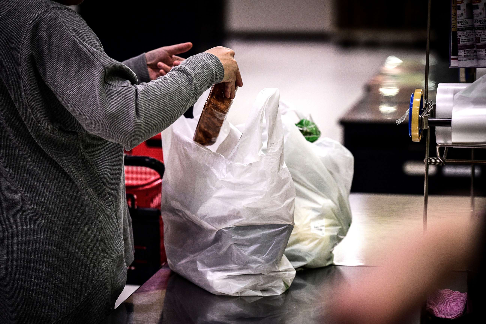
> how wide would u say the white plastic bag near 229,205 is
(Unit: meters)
approx. 0.27 metres
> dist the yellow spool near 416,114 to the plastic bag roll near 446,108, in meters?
approx. 0.07 metres
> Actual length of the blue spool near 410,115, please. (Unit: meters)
approx. 0.08 metres
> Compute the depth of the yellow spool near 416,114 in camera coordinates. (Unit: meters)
approx. 1.32 metres
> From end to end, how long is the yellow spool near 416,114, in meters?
approx. 0.10 metres
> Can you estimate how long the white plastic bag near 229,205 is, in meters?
approx. 0.41 metres
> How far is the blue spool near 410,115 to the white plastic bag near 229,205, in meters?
approx. 0.40 metres
